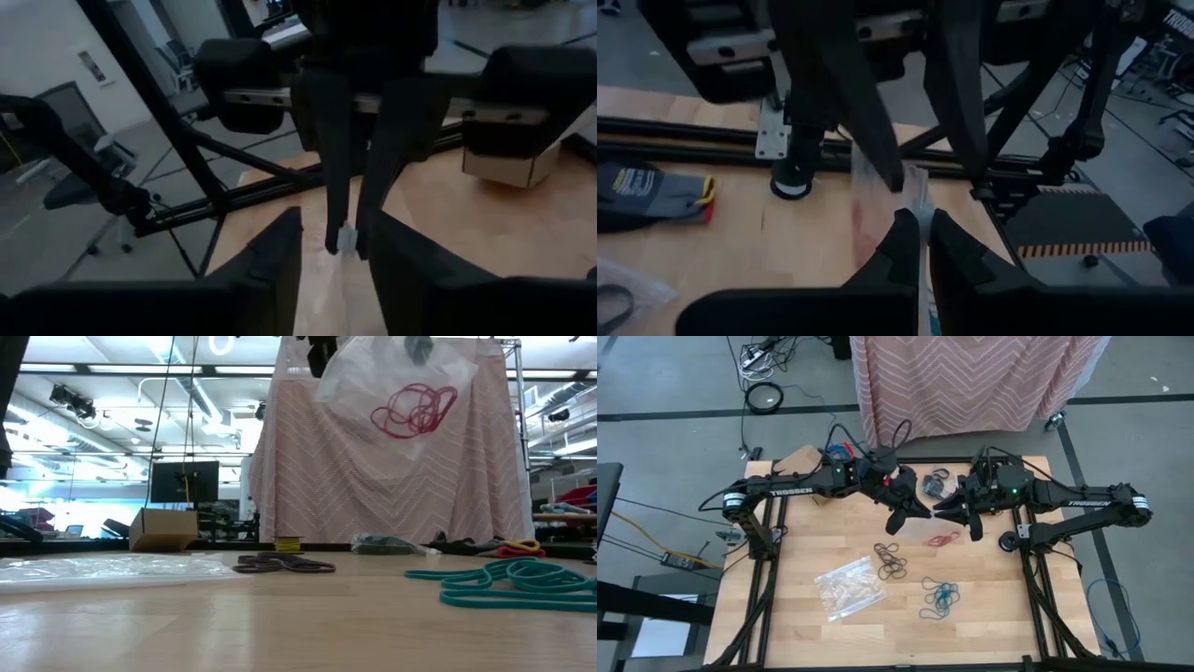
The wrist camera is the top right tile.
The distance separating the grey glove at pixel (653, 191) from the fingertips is 44.6 cm.
